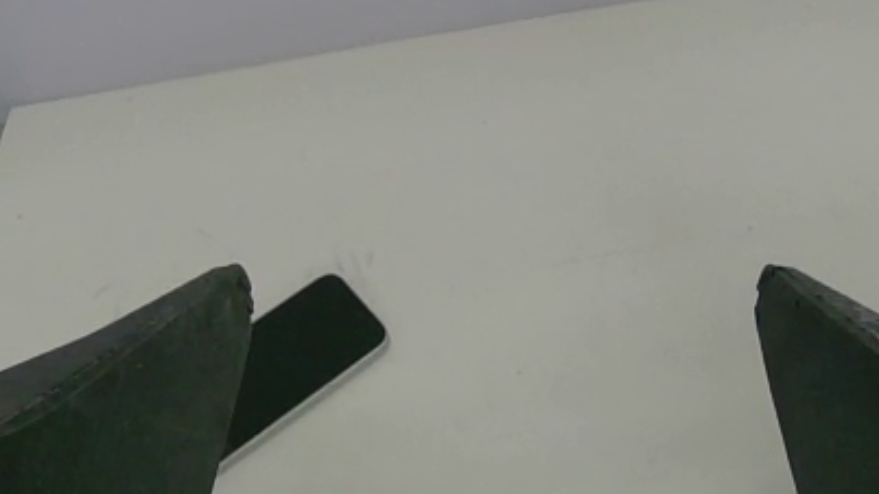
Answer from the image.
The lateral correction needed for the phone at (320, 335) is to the left.
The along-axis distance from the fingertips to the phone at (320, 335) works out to 18 cm.
